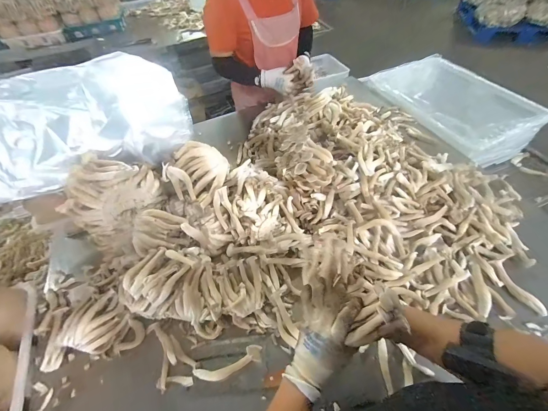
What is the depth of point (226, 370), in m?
0.532
